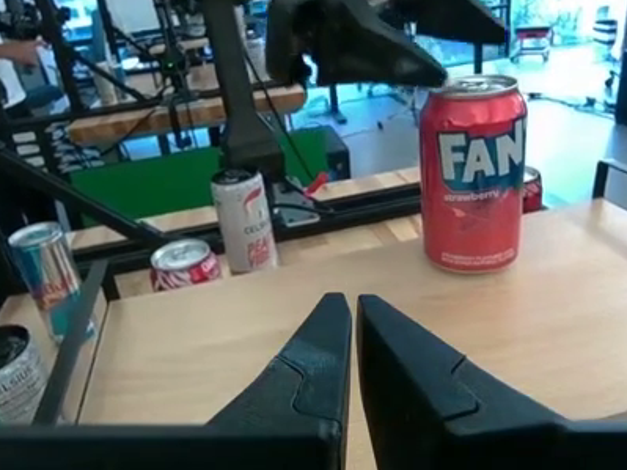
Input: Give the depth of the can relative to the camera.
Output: Approximately 31.0 cm.
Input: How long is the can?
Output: Approximately 12.5 cm.
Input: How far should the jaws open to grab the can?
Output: Approximately 6.2 cm.
